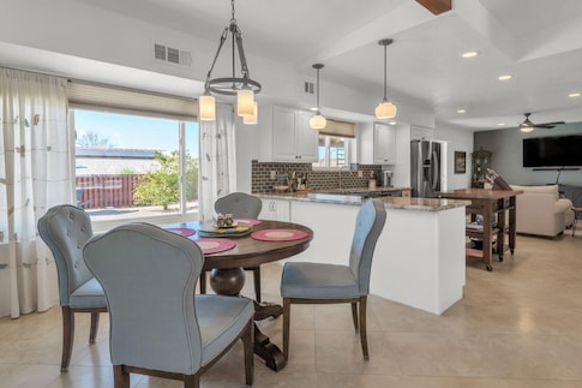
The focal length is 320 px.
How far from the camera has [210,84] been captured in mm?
2041

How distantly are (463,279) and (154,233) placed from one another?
2.84 m

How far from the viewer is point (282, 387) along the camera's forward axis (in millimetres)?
1788

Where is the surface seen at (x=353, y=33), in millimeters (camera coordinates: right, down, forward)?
(596, -1543, 3045)

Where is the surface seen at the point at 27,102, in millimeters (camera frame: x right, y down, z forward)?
(-2190, -761, 2632)

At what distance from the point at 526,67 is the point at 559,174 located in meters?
6.07

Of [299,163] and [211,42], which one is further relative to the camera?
[299,163]

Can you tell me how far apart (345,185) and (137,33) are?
3.91m

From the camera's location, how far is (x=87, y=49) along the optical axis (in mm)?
2398

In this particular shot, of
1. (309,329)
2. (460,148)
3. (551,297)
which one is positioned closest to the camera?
(309,329)

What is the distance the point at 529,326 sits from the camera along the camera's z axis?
246cm

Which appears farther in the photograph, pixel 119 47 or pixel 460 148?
pixel 460 148

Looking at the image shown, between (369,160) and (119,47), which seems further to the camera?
(369,160)

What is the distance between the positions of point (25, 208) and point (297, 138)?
2985 millimetres

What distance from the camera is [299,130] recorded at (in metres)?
4.40

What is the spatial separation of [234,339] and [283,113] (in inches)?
124

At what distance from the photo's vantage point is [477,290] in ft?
10.4

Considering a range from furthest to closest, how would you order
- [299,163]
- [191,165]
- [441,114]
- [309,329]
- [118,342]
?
1. [441,114]
2. [299,163]
3. [191,165]
4. [309,329]
5. [118,342]

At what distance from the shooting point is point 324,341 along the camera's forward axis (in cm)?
224

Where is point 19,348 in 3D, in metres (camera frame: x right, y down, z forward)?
(-1.80, 1.02, 2.17)

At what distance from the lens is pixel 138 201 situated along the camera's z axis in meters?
3.62

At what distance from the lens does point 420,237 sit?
2.70 m

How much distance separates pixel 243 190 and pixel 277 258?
2434 mm
